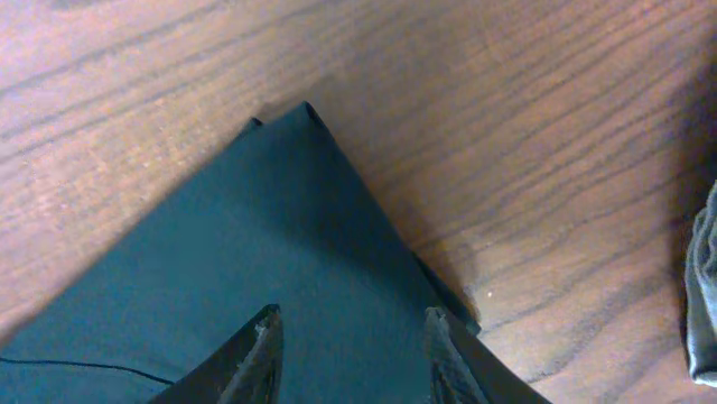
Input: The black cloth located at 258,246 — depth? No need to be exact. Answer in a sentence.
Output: The black cloth located at 258,246 lies at roughly 6 inches from the camera.
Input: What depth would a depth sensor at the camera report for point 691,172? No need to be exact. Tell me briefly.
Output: The camera is separated from point 691,172 by 5 inches.
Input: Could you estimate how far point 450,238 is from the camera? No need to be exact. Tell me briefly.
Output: The z-distance from the camera to point 450,238 is 6 inches.
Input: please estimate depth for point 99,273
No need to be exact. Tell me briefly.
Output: Point 99,273 has a depth from the camera of 7 inches.
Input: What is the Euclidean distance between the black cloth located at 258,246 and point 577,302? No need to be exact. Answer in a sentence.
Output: The real-world distance between the black cloth located at 258,246 and point 577,302 is approximately 5 inches.
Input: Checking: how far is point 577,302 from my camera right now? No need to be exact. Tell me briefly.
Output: The camera's distance to point 577,302 comes out to 6 inches.
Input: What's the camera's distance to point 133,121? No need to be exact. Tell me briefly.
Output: The distance from the camera to point 133,121 is 6 inches.
